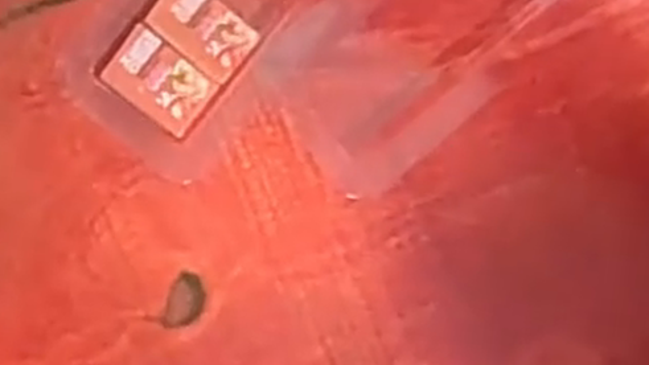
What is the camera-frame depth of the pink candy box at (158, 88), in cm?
25.3
